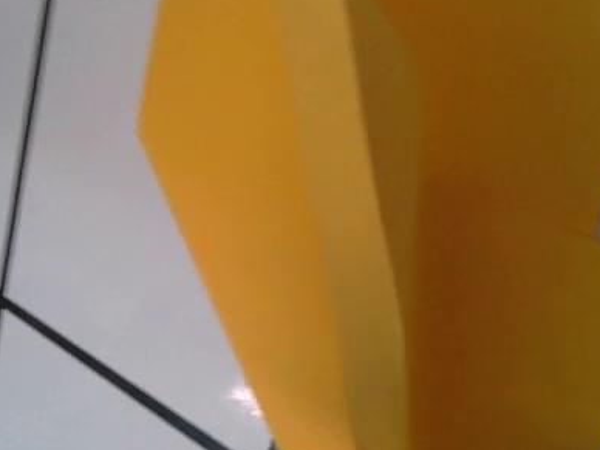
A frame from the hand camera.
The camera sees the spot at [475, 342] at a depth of 100 millimeters.
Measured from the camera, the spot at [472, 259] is 101 millimeters away.
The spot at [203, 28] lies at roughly 130 millimeters from the camera.
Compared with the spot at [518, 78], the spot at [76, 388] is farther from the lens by 57 millimeters.
